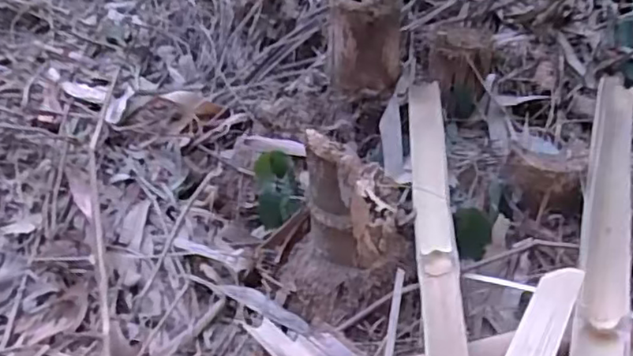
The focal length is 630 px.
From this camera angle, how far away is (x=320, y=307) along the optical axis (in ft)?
2.79

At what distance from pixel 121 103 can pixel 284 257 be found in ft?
2.02

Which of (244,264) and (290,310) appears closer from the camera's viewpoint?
(290,310)

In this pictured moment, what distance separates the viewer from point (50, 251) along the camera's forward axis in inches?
41.37

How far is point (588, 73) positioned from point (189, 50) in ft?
2.98

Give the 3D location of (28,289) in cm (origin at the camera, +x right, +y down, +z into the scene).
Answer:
(-43.3, 16.9, 97.8)

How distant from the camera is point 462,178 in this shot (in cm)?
93.6

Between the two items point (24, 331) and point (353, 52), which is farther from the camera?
point (353, 52)

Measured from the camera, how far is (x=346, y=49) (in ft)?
3.34

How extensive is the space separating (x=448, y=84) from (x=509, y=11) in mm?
279

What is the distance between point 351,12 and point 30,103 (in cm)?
77.6

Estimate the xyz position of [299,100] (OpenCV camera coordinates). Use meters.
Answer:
(-0.029, -0.138, 1.130)

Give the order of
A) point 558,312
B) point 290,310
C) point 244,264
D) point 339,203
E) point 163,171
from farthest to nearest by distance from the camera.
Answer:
point 163,171
point 244,264
point 290,310
point 339,203
point 558,312

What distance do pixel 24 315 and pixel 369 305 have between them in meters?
0.51

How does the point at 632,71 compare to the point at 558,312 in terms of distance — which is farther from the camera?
the point at 632,71

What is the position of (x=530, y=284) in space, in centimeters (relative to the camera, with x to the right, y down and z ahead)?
(29.5, 14.7, 84.0)

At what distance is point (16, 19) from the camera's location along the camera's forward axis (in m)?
1.75

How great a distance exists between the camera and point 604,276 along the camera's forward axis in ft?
2.62

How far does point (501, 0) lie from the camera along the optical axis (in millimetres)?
1244

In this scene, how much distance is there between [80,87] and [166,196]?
0.45 metres

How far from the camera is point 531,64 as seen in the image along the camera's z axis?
1088mm

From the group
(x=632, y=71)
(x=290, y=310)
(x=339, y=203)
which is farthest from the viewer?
(x=632, y=71)

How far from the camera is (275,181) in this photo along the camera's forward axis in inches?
40.42
